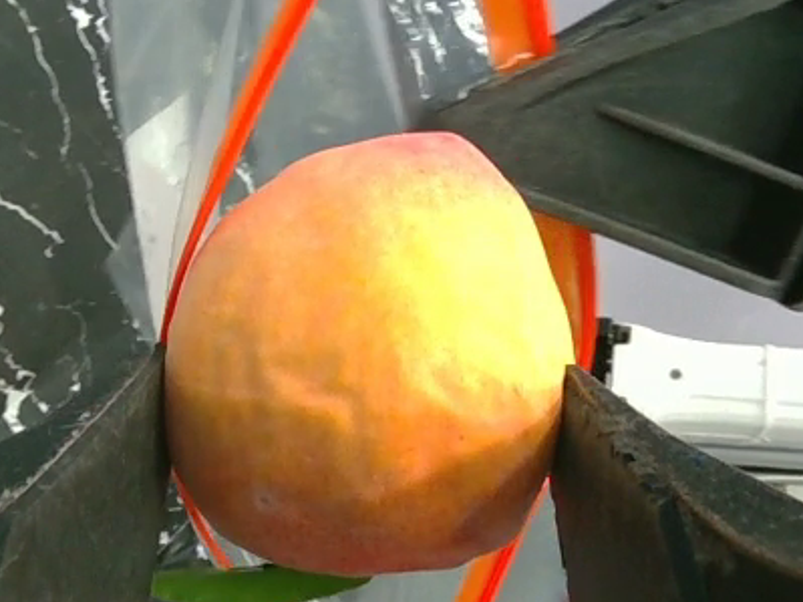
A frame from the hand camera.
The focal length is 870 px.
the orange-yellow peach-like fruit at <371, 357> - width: 60 mm.
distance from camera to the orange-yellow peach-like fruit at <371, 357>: 116 mm.
